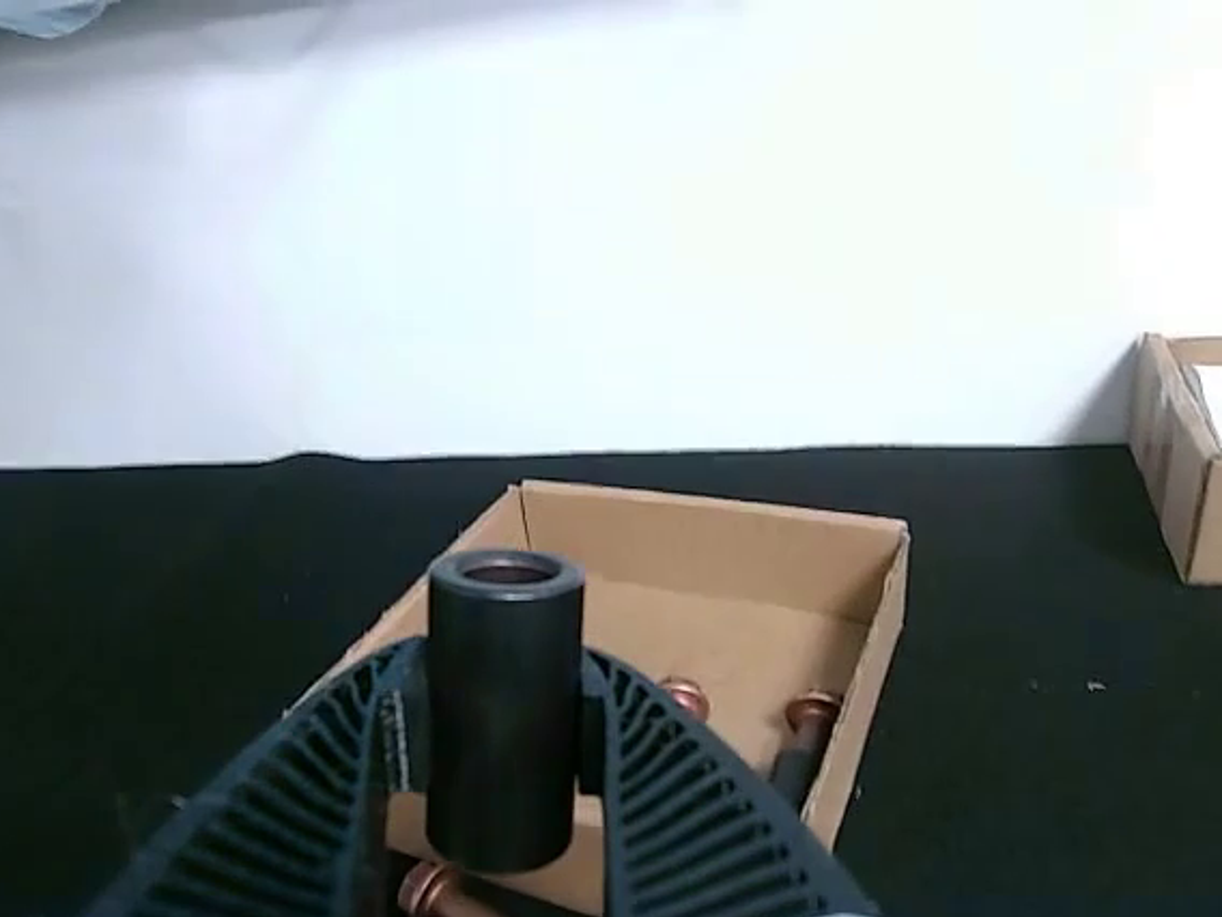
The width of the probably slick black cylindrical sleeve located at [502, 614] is 2 cm.
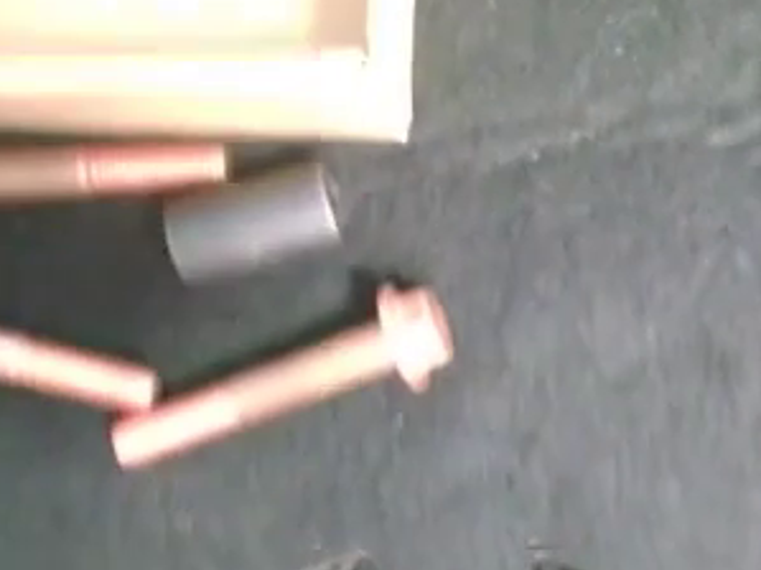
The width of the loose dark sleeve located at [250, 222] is 2 cm.
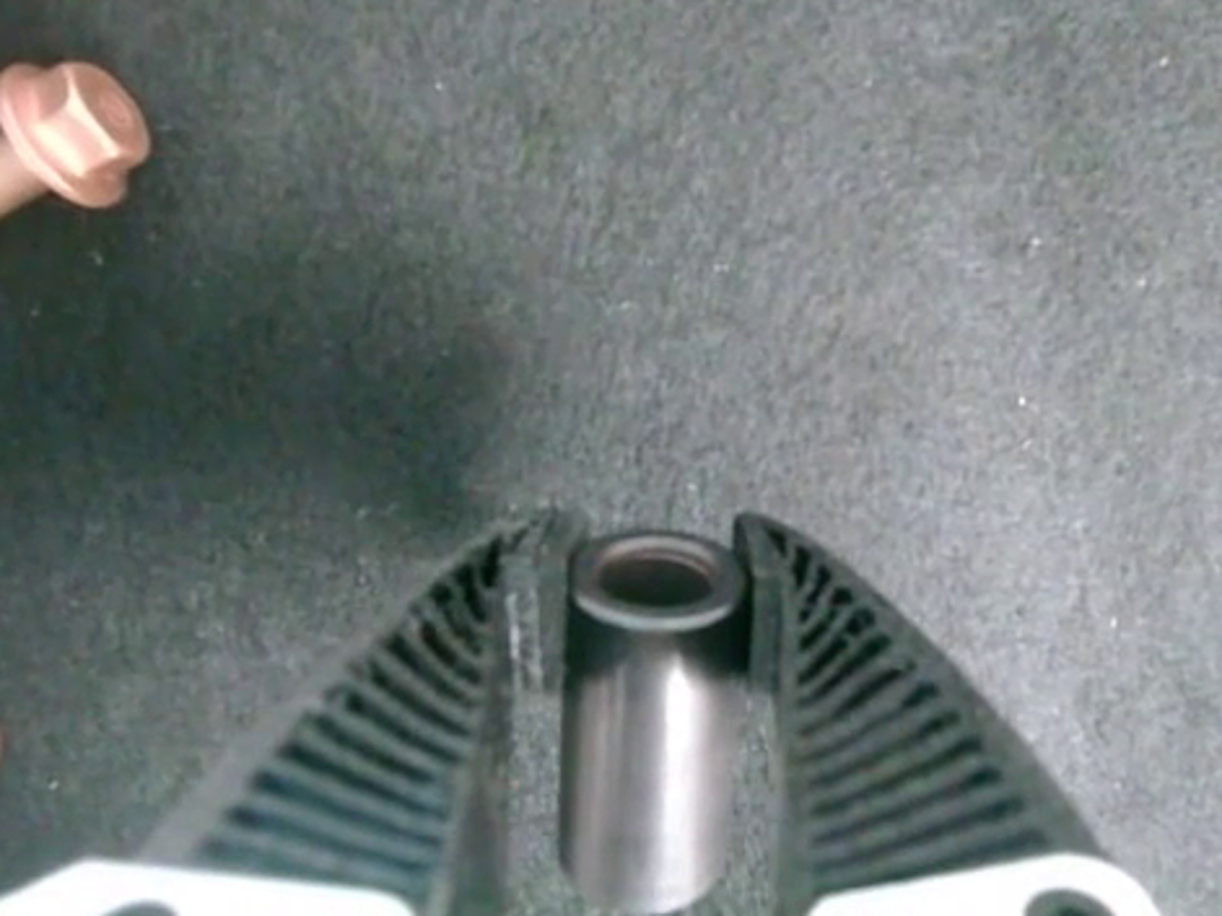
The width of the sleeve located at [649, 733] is 2 cm.
